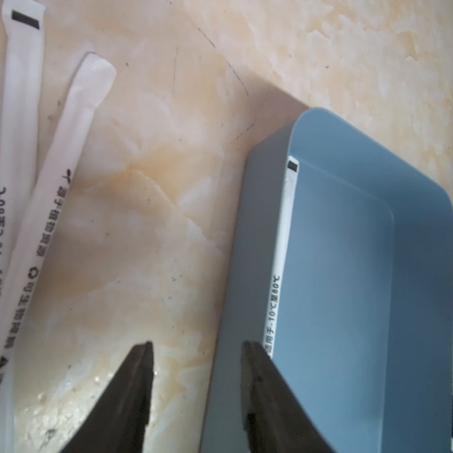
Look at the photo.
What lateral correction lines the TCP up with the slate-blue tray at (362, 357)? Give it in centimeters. 12.6 cm right
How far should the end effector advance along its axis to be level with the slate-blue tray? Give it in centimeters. ~7.6 cm
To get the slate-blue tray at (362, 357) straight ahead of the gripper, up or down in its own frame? down
